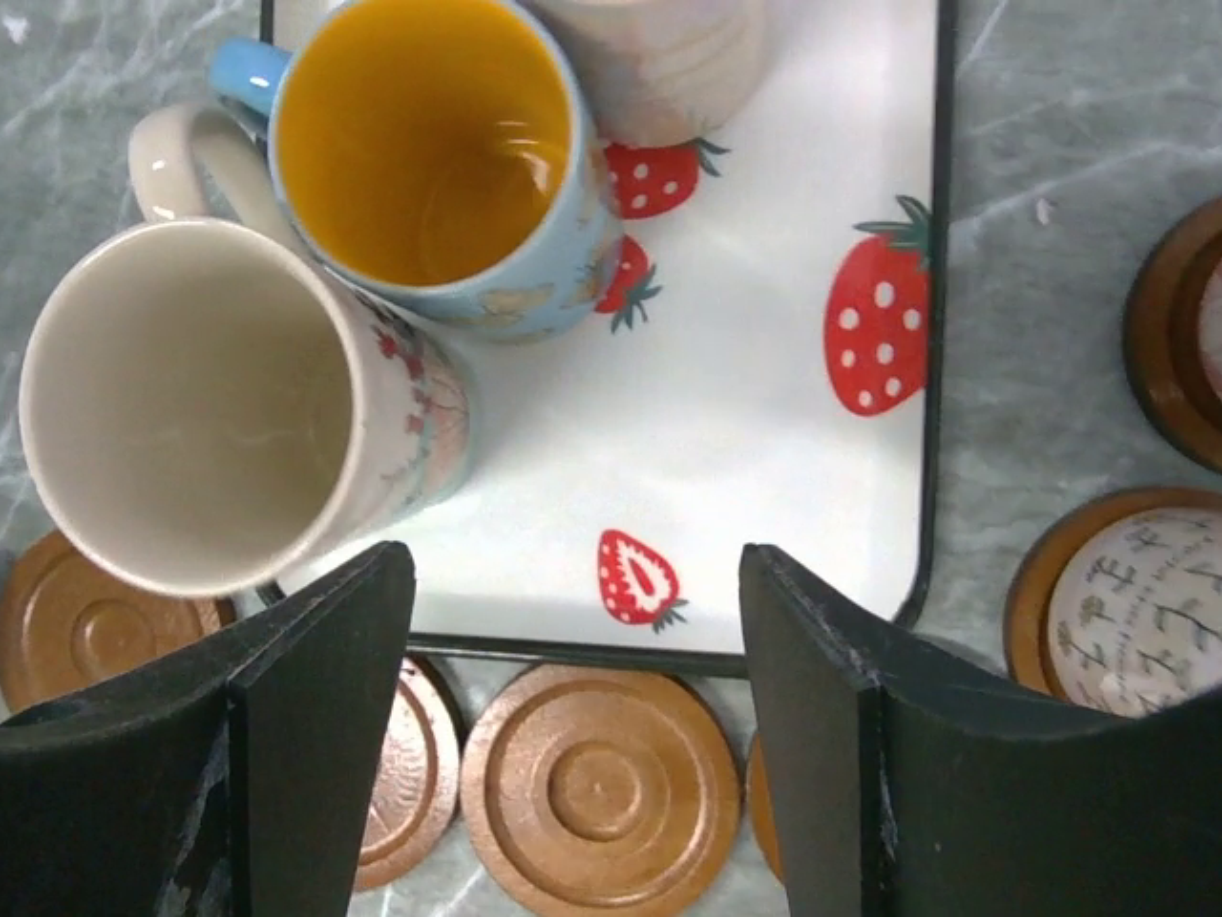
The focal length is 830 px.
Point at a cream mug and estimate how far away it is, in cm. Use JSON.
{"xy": [245, 405], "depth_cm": 26.8}
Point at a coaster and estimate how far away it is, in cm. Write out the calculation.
Position in the image: (600, 772)
Endpoints: (461, 791), (737, 791)
Apparent size = 737 − 461 = 276 px
Actual size ≈ 10.9 cm
Depth = focal length × actual size / apparent size = 830 × 10.9 / 276 = 32.8 cm
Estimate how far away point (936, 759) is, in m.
0.062
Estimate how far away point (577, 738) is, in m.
0.325
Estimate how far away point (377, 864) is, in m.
0.336
